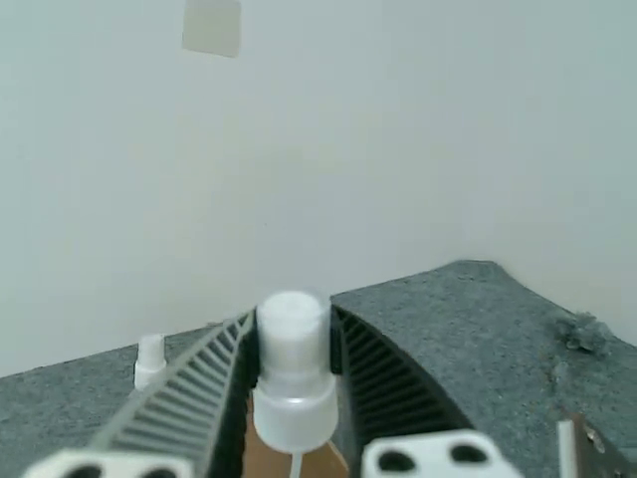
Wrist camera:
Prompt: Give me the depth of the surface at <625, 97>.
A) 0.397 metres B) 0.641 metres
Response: B

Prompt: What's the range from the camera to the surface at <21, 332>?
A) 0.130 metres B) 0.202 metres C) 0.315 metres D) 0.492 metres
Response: D

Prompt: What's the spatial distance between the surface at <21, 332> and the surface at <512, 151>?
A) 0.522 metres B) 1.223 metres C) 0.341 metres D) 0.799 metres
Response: D

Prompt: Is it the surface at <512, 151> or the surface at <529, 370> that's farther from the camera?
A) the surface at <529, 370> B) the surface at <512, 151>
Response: B

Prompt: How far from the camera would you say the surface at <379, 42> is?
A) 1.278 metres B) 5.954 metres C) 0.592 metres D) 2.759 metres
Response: C

